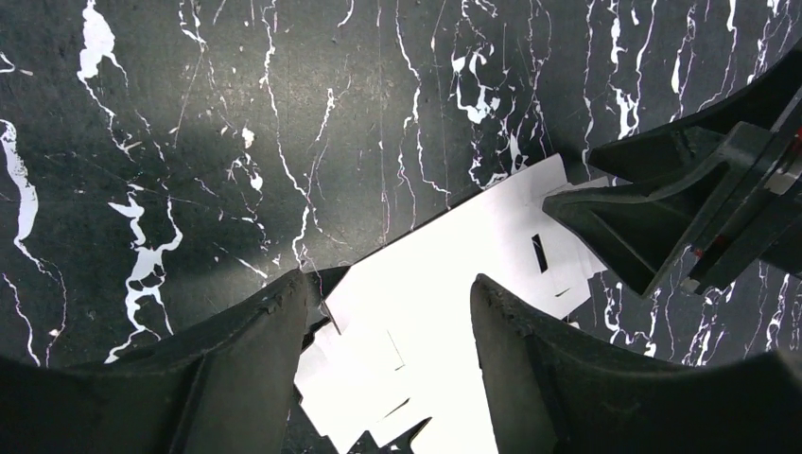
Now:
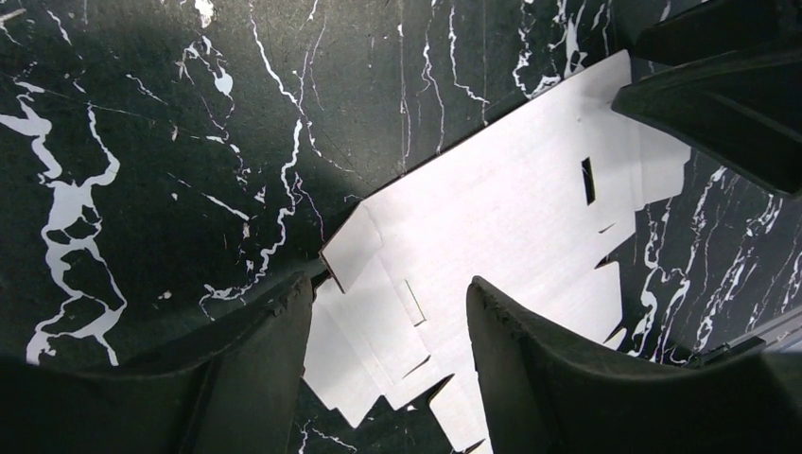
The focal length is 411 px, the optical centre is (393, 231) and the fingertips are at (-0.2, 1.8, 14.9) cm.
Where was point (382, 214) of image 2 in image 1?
[368, 276]
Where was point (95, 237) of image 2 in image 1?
[159, 287]
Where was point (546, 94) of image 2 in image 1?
[497, 186]
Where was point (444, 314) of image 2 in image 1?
[421, 361]
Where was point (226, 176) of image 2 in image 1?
[253, 245]
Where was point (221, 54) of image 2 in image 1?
[256, 164]
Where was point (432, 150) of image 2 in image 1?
[407, 228]
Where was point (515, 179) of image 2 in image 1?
[477, 249]
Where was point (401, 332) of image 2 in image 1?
[384, 374]
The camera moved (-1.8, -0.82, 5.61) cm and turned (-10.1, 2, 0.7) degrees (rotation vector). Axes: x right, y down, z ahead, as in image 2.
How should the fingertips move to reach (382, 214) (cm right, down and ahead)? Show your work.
In image 1: (368, 276)
Lens distortion: small
Without the rotation = (368, 276) rotated by (10.1, -2, -0.7) degrees = (354, 204)
Shift in x = 354 − 382 = -28 px
Pixels from centre = 354 − 393 = -39 px
Depth = (focal length × move right − pixels from centre × move ahead) / shift = (411 × (-1.8) − (-39) × 5.61) / (-28) = (-739.8 − (-218.79)) / (-28) = -521.01 / (-28) = 18.6 cm
Right of the camera = (x − centre x) × depth / focal length = (382 − 393) × 18.6 / 411 = -0.5 cm
Down from the camera = (y − centre y) × depth / focal length = (214 − 231) × 18.6 / 411 = -0.8 cm
Offset = (right, down, depth) − fingertips = (-0.5, -0.8, 18.6) − (-0.2, 1.8, 14.9) = (-0.3, -2.6, 3.7) cm
If I closed now, would that point be between the fingertips? no
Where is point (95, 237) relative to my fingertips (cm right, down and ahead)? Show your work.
In image 1: (159, 287)
Lens distortion: small
Without the rotation = (159, 287) rotated by (10.1, -2, -0.7) degrees = (142, 218)
Shift in x = 142 − 95 = 47 px
Pixels from centre = 142 − 393 = -251 px
Depth = (focal length × move right − pixels from centre × move ahead) / shift = (411 × (-1.8) − (-251) × 5.61) / 47 = (-739.8 − (-1408.11)) / 47 = 668.31 / 47 = 14.2 cm
Right of the camera ≈ -10.5 cm
Down from the camera ≈ 0.2 cm
Offset = (right, down, depth) − fingertips = (-10.5, 0.2, 14.2) − (-0.2, 1.8, 14.9) = (-10.3, -1.6, -0.7) cm
If I closed now, would that point be between the fingertips? no
